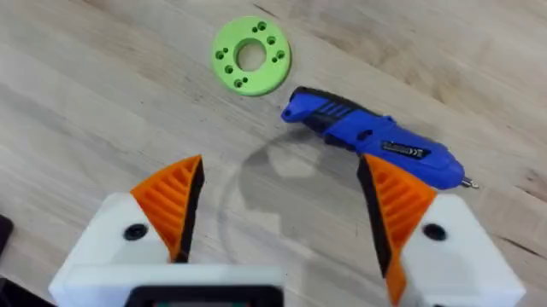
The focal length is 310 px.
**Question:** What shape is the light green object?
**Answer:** A flat round ring

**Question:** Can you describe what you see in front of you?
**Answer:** A blue handheld tool with a metal tip and a light green ring with small holes lie on a pale wooden surface, with an orange and white gripper in the foreground.

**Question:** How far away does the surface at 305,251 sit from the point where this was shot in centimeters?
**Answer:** 37.8

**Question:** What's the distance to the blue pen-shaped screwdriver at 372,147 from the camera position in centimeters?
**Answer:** 32.5

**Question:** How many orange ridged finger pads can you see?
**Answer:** I can see two orange ridged finger pads.

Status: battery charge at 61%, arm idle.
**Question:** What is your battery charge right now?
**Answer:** My battery charge is at 61%.

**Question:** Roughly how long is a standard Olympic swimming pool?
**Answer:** A standard Olympic swimming pool is 50 metres long.

